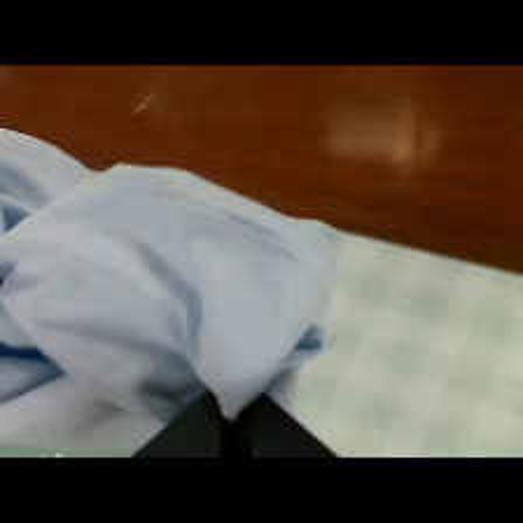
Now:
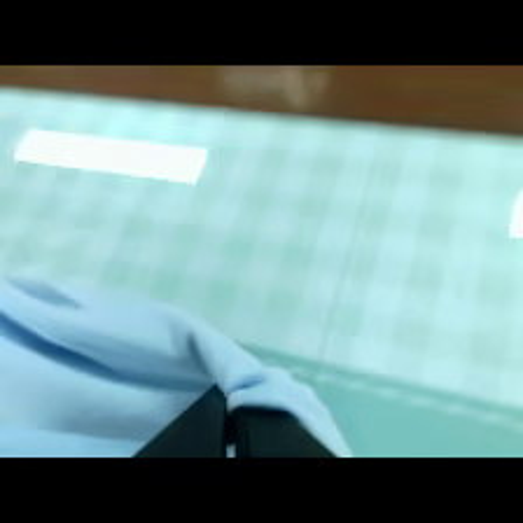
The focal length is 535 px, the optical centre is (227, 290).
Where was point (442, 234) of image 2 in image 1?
out of view
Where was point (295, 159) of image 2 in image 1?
[404, 296]
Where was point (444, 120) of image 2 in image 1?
out of view
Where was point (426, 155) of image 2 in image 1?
out of view
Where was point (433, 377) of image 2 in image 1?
out of view
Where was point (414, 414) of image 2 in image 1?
out of view
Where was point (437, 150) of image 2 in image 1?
out of view
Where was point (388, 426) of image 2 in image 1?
out of view
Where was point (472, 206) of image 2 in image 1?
out of view
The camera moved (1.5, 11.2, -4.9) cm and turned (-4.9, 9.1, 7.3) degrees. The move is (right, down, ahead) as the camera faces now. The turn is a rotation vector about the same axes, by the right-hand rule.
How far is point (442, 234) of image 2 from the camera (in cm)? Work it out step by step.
In image 1: out of view, so can't triangulate
Depth ≈ 66.2 cm
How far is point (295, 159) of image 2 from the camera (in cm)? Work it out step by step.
In image 1: (404, 296)
Lens distortion: small
Without the rotation = (404, 296) rotated by (4.9, -9.1, -7.3) degrees = (311, 234)
Shift in y = 234 - 159 = 75 px
Pixels from centre = 234 - 290 = -56 px
Depth = (focal length · move down - pixels from centre · move ahead) / shift = (535 · 11.2 - (-56) · (-4.9)) / 75 = (5992 - 274.4) / 75 = 5717.6 / 75 = 76.2 cm
